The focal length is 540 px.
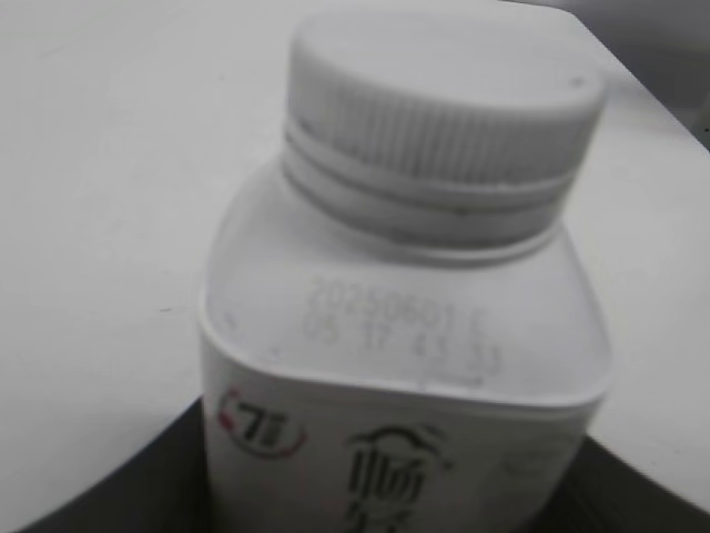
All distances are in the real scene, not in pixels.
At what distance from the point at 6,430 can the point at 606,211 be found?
0.820ft

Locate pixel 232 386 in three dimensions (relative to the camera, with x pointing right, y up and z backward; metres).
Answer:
(-0.024, -0.027, -0.108)

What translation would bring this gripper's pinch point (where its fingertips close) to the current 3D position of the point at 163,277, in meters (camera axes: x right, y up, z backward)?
(-0.071, 0.025, -0.076)

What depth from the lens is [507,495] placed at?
0.258 feet

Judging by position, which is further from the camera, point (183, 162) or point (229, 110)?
point (229, 110)

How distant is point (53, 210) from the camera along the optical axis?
0.221 m

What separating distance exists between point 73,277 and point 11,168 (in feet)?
0.280

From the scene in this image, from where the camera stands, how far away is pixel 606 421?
166 millimetres

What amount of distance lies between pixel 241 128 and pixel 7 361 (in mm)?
168

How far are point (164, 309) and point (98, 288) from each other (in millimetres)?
26

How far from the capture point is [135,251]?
0.674 feet

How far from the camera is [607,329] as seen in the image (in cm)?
19.6

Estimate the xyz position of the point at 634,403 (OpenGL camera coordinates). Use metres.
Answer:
(0.087, -0.049, -0.172)

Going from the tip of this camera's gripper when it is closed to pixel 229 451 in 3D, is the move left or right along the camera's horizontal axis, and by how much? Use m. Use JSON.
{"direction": "left", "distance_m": 0.022}

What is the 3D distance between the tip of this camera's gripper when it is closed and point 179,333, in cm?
8.2

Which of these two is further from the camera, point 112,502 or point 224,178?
point 224,178

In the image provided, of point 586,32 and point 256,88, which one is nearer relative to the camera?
point 256,88

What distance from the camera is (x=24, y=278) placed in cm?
19.0

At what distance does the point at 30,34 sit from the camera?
0.367 m

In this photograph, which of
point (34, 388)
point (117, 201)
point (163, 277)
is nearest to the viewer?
point (34, 388)

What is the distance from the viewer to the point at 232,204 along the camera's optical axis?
23.1 centimetres

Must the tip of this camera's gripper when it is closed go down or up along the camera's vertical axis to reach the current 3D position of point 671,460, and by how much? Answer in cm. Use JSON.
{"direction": "down", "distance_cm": 2.5}

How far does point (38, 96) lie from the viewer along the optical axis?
0.980 feet

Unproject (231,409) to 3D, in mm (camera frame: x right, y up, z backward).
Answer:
(-22, -28, -97)

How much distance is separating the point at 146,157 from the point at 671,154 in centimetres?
28.6

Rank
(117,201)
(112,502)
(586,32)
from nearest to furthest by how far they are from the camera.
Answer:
(112,502) < (117,201) < (586,32)

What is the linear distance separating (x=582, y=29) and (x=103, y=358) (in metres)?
0.507
